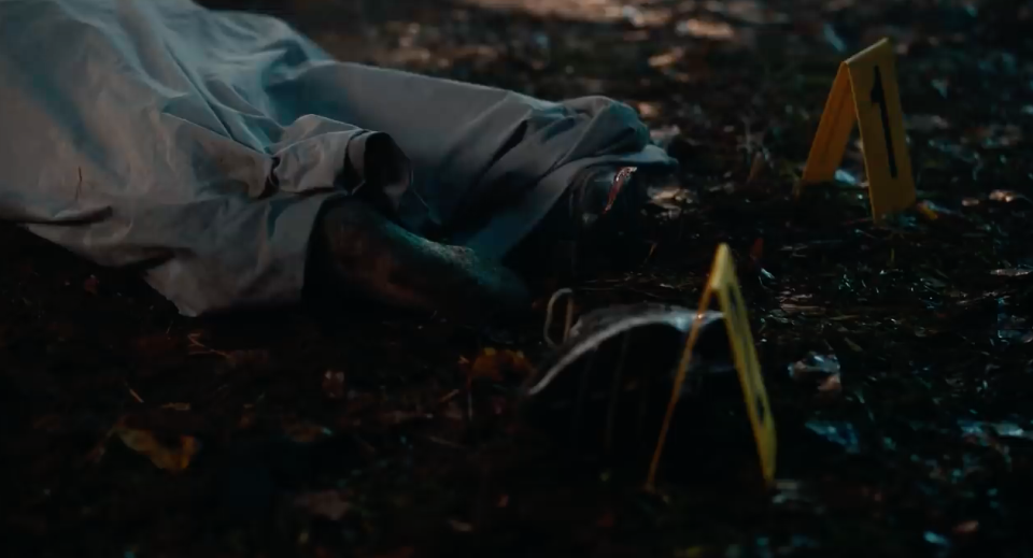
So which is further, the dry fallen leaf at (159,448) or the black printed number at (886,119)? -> the black printed number
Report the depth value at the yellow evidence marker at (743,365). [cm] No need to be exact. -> 133 cm
